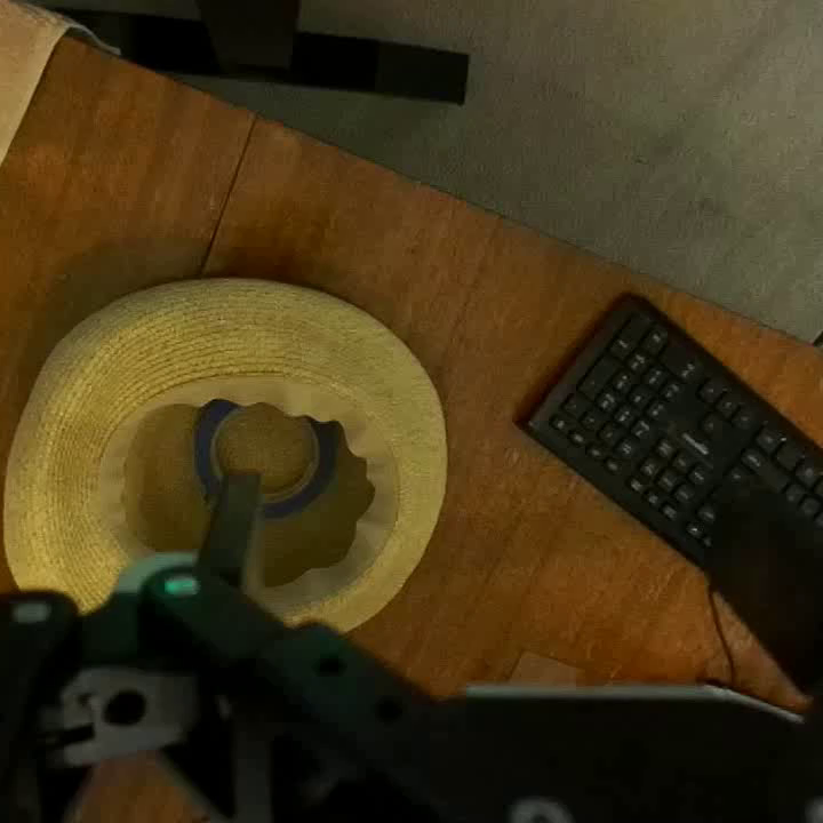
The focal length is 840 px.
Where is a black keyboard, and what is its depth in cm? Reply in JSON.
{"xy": [647, 418], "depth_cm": 66.5}
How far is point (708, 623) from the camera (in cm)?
73.1
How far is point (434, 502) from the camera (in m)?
0.621
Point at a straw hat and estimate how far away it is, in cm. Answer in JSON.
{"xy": [225, 375], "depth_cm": 55.5}
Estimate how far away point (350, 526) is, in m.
0.640
